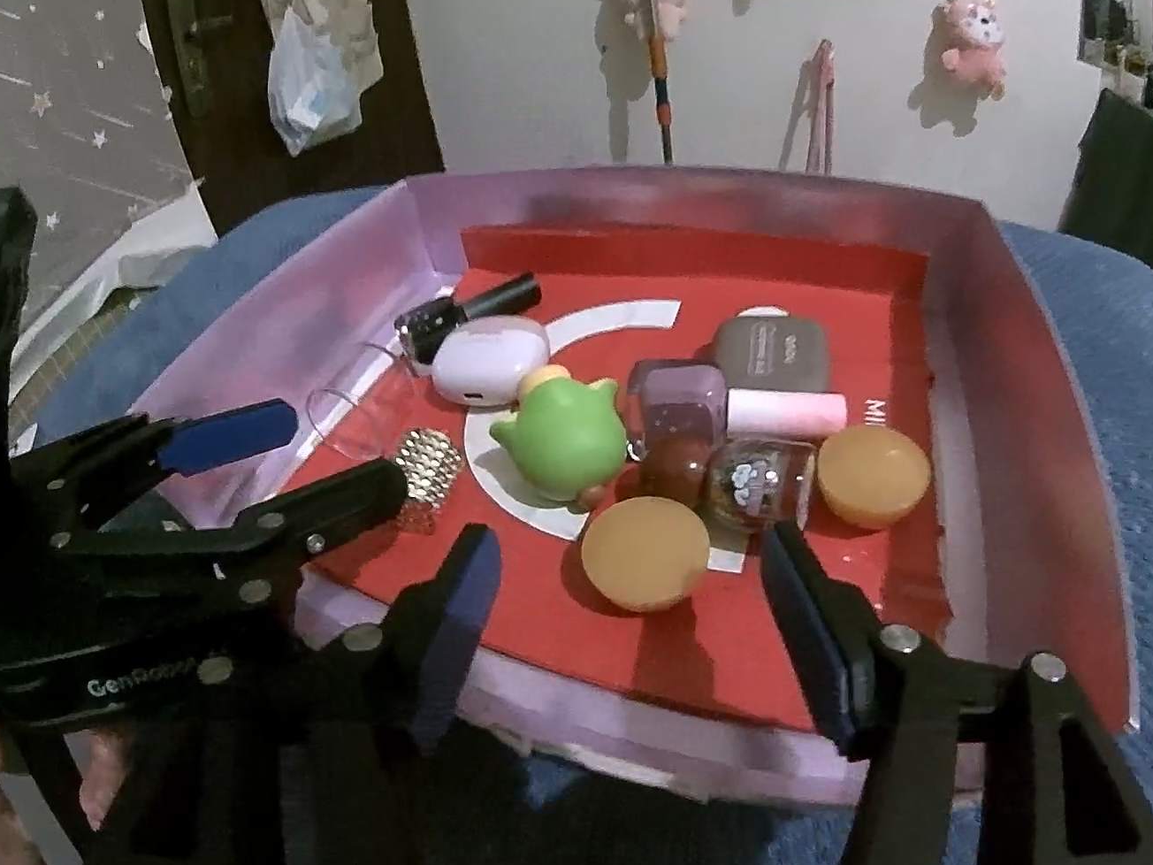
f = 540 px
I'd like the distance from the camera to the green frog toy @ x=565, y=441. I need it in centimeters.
17.3 cm.
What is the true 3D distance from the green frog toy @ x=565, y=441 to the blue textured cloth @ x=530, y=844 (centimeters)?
12.3 cm.
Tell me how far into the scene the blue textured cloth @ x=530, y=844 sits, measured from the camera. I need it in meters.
0.104 m.
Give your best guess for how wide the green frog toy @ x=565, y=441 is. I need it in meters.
0.041 m.
